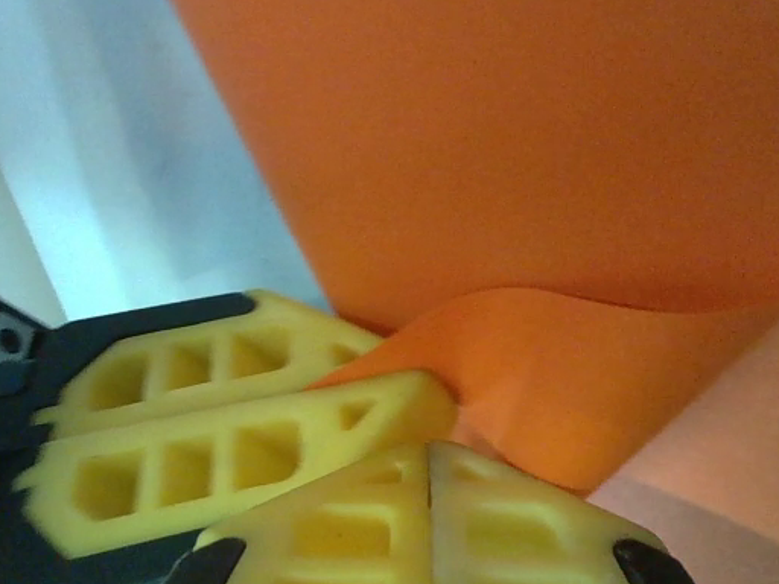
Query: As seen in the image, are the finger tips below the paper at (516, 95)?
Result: Yes.
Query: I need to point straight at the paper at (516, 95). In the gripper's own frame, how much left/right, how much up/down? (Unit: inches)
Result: Go 0.4 inches right and 2.3 inches up.
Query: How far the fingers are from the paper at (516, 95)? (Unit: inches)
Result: The paper at (516, 95) is 2.3 inches away.
